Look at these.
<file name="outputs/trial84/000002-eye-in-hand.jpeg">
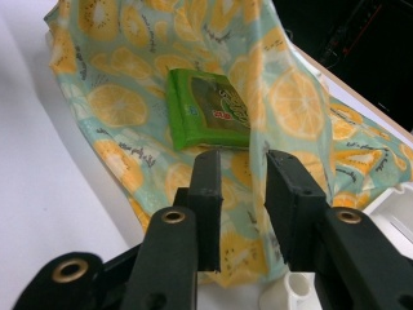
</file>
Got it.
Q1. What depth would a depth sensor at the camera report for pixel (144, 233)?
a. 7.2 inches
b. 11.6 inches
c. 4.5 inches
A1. a

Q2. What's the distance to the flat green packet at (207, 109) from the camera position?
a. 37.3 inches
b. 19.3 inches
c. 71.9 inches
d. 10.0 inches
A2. d

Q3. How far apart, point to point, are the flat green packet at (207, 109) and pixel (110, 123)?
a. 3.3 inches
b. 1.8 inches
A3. a

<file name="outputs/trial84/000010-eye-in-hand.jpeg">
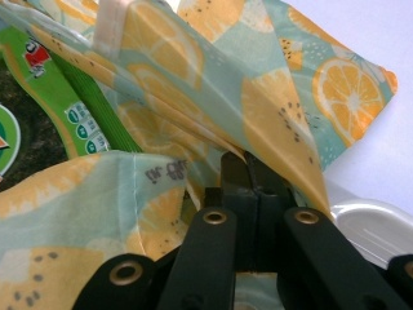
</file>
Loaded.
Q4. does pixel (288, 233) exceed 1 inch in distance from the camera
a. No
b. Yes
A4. b

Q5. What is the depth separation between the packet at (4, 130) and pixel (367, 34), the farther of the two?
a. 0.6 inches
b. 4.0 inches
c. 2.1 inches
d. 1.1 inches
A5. c

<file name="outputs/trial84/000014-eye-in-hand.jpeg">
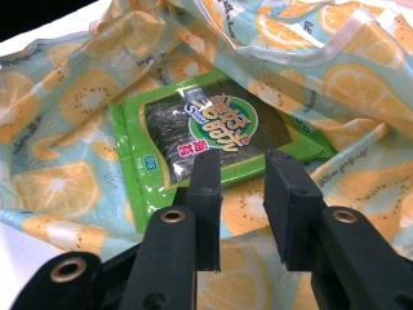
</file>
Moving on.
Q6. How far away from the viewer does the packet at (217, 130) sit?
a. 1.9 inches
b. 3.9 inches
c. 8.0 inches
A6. c

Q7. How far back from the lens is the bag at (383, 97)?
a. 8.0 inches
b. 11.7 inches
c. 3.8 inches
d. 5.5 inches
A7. d

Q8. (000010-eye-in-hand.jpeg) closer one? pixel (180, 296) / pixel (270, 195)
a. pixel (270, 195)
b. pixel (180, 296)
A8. b

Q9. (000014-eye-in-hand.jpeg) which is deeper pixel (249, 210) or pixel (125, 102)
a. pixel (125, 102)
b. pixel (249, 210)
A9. a

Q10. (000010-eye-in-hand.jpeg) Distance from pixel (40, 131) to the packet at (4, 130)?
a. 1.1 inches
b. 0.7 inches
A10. b

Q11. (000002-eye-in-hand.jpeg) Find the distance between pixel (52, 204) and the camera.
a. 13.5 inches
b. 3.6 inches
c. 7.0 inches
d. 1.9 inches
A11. c

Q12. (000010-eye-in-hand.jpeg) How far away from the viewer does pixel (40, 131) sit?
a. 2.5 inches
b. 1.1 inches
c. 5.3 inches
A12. c

